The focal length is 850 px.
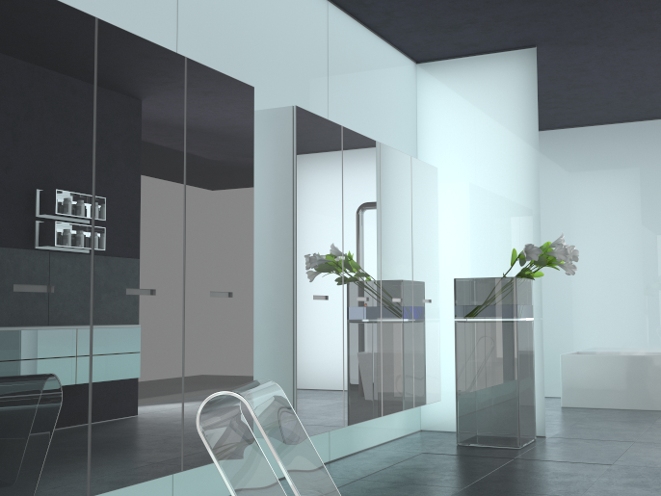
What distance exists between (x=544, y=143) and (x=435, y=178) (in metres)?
4.53

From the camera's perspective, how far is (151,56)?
4.41 metres

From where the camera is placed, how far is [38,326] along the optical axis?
3.67 m

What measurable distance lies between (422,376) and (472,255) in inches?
58.5

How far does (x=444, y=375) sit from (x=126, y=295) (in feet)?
16.2

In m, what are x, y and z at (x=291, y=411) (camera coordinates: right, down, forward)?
(-0.18, 0.75, 3.91)

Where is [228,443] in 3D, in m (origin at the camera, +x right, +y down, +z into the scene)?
(-0.43, 0.82, 3.61)

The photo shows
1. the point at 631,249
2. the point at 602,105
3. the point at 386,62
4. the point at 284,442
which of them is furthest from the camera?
the point at 631,249

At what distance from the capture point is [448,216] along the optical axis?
8.58m

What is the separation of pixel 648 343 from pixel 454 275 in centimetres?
416

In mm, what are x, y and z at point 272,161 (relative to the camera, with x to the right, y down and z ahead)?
(-392, -585, 5793)

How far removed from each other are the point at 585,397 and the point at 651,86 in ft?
12.5

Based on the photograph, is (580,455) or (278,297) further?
(580,455)

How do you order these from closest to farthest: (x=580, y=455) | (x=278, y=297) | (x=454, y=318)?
1. (x=278, y=297)
2. (x=580, y=455)
3. (x=454, y=318)

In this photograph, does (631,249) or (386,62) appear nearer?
(386,62)

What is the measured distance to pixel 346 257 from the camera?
20.7ft

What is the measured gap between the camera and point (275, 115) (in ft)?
19.0

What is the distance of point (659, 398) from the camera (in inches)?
394

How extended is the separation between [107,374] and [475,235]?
16.8 ft

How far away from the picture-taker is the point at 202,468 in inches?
209

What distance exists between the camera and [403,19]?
7581 mm

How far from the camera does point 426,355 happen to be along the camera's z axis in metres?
7.69

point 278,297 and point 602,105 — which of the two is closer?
point 278,297
